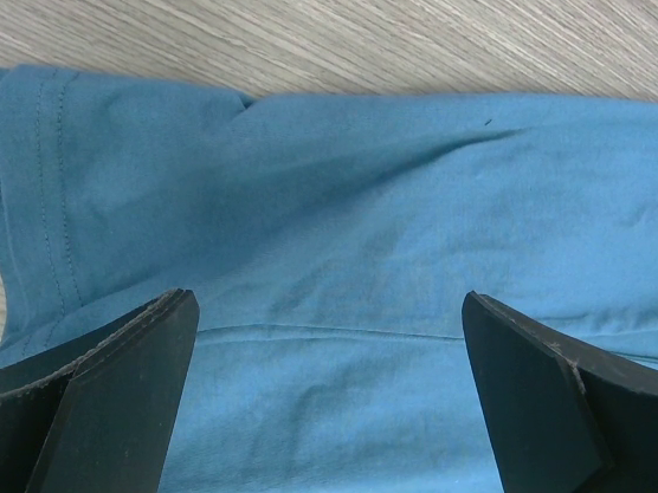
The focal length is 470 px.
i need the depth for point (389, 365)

8.8 inches.

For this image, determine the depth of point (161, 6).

6.9 inches.

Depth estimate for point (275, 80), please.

7.6 inches.

